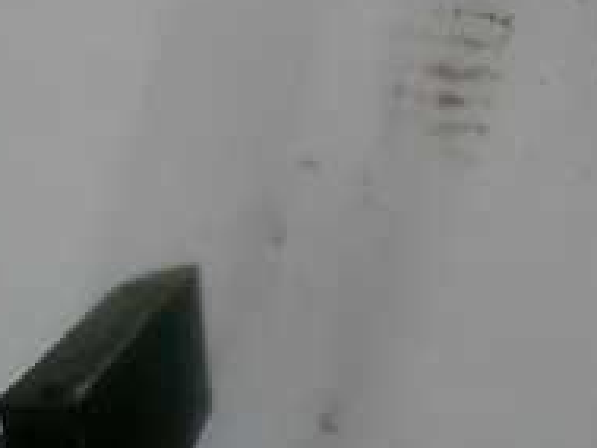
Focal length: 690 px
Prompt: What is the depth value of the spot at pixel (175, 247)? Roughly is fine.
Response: 28 cm.

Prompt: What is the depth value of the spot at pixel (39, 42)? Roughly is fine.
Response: 30 cm.

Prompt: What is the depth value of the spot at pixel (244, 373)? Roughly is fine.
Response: 27 cm.

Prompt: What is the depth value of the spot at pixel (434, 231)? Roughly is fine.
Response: 26 cm.

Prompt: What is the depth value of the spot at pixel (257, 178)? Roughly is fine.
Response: 28 cm.

